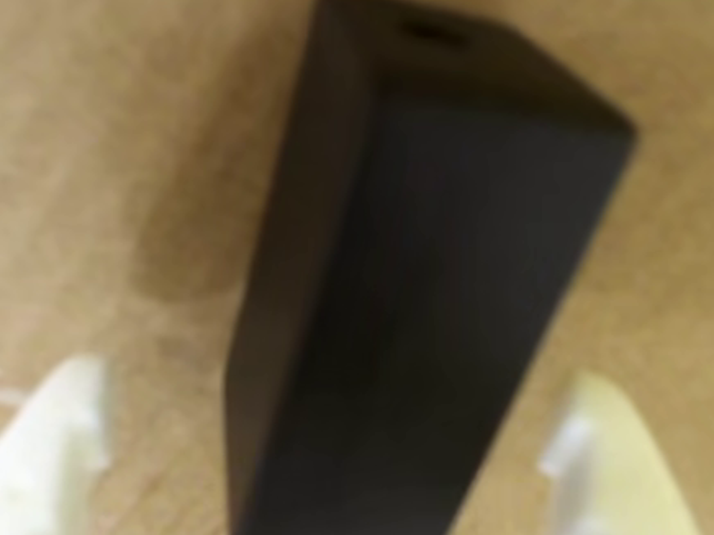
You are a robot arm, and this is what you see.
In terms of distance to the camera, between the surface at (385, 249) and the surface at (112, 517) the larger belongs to the surface at (112, 517).
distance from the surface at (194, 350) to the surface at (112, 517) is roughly 1.7cm
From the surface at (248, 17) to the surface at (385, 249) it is 1.9cm.
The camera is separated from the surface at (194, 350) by 9.1cm.
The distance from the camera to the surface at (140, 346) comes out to 9.0cm.
